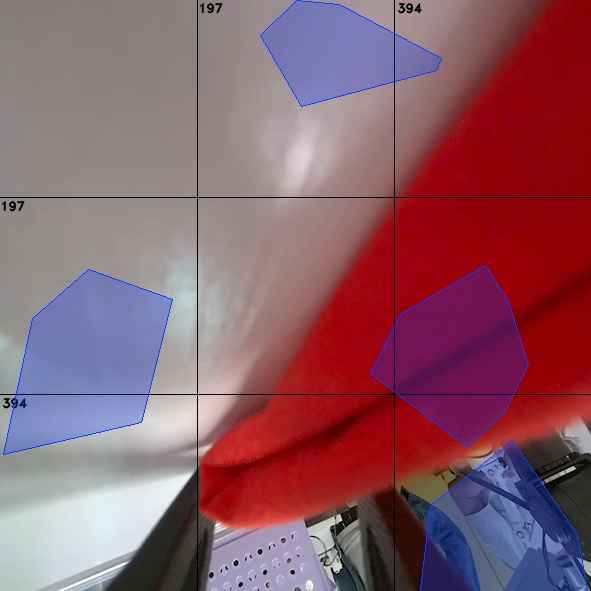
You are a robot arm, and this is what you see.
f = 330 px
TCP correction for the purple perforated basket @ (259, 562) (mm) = 17 to the left, 361 down
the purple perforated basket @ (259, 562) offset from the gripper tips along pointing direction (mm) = 153
